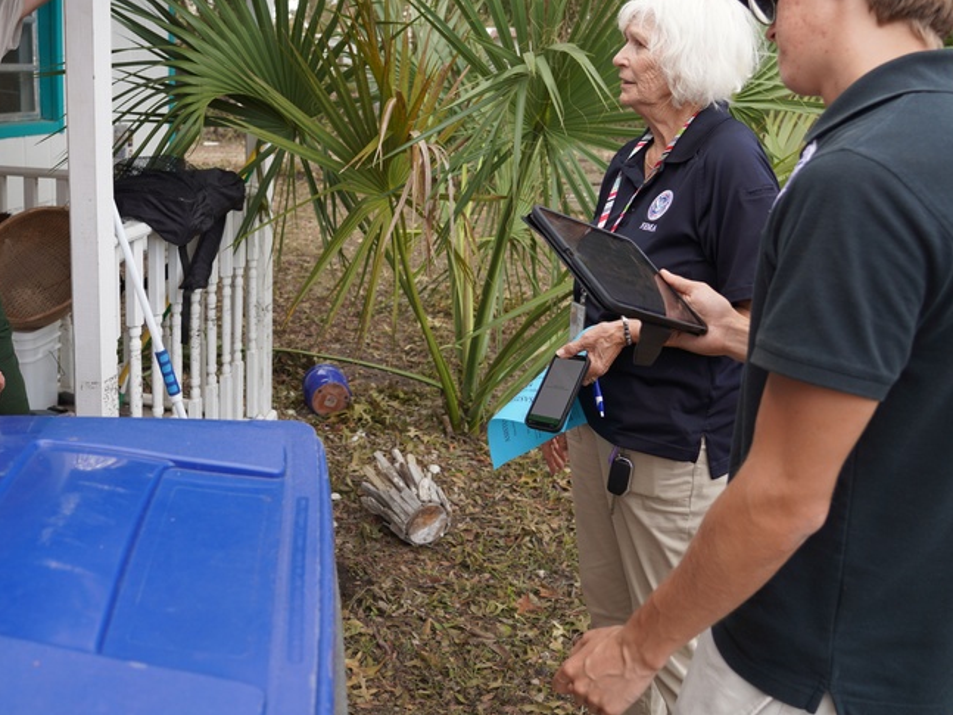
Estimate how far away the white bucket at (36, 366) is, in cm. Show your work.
Edge pixels: (36, 330), (54, 406)
Real span ≈ 31.2 cm
Apparent span = √((54 − 36)² + (406 − 330)²) = 78 px
Focal length ≈ 1010 px
Depth = focal length × real span / apparent span = 1010 × 31.2 / 78 = 404.0 cm
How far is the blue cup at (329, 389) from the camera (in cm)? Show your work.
Edge pixels: (326, 363), (326, 416)
Real span ≈ 28.3 cm
Apparent span = 416 − 363 = 53 px
Depth = focal length × real span / apparent span = 1010 × 28.3 / 53 = 539.3 cm
